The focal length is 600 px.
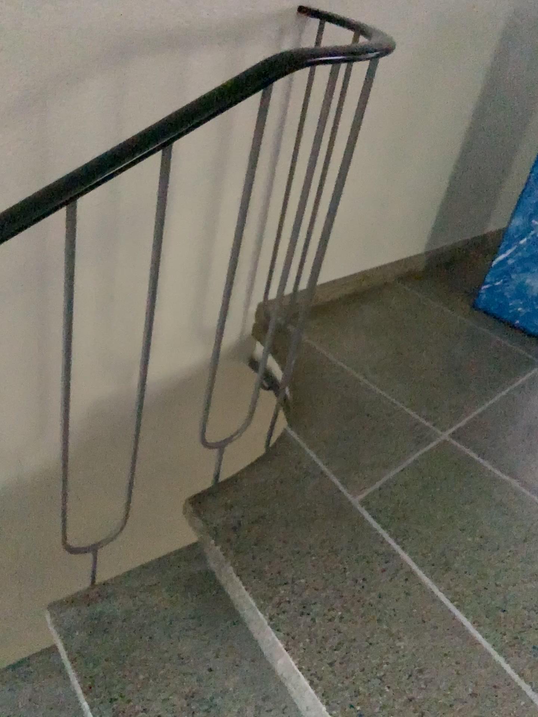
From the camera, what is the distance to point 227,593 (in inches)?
50.1

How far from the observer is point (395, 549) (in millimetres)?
1315

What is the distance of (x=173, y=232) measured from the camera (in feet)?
5.26

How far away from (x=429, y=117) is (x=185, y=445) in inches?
56.3

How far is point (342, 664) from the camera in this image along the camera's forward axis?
109 centimetres

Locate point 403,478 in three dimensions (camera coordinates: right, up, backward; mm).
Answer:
(342, -323, -1516)

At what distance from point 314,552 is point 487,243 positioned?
2173 mm

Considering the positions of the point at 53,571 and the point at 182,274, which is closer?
the point at 182,274

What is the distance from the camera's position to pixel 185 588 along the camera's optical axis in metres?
1.33

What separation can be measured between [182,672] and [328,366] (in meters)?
0.94

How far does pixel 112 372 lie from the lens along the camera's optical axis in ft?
5.53

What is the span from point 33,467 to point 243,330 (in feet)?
2.52

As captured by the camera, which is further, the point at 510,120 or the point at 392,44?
the point at 510,120

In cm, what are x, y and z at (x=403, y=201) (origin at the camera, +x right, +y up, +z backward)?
(51, 56, -227)

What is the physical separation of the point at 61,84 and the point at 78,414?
0.86m

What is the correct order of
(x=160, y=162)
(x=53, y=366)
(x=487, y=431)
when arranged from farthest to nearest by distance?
1. (x=487, y=431)
2. (x=53, y=366)
3. (x=160, y=162)

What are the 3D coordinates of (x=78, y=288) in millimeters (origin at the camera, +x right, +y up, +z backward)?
(-451, 148, -1430)

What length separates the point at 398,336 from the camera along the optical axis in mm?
2107

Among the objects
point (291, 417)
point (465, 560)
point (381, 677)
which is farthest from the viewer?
point (291, 417)

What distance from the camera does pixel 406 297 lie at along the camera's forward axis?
239 cm

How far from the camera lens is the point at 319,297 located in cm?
218

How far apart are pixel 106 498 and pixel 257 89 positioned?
1447mm

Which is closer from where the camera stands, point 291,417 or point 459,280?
point 291,417
